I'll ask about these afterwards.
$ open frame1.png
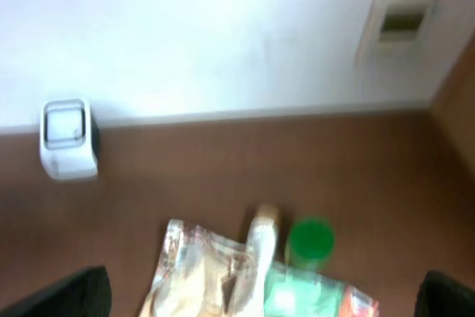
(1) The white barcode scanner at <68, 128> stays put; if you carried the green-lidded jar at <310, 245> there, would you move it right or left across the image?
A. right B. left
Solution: B
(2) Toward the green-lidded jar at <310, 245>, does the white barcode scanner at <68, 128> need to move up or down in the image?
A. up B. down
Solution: B
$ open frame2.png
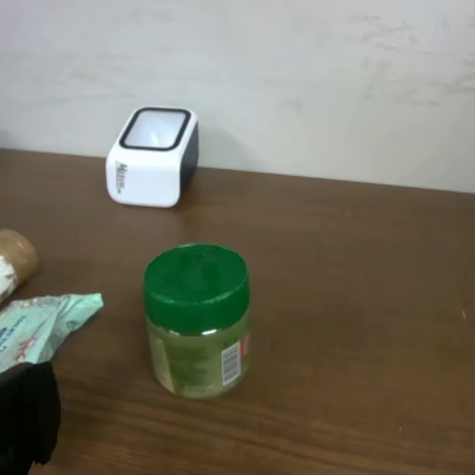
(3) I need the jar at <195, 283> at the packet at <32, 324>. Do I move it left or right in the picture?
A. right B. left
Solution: B
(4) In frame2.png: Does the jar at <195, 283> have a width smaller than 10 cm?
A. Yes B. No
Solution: A
